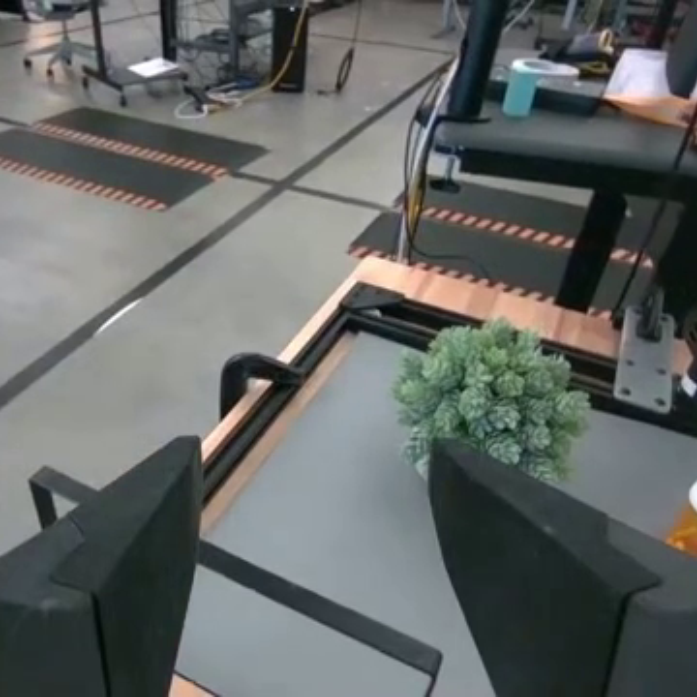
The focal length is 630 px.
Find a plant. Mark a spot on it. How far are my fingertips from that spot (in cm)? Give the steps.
Where the fingertips would meet: pixel (319, 464), depth ~ 11.0 cm
Plant: pixel (484, 395), depth ~ 44.7 cm
Forward = object depth - fingertip depth = 44.7 - 11.0 = 33.7 cm
Right of the fingertips ~ 15.0 cm
Down from the fingertips ~ 1.1 cm
Distance = sqrt(forward**2 + right**2 + down**2) = sqrt(33.7**2 + 15.0**2 + 1.1**2) = 36.9 cm
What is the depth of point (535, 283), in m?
2.31
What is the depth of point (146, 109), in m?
3.91
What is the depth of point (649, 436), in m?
0.58
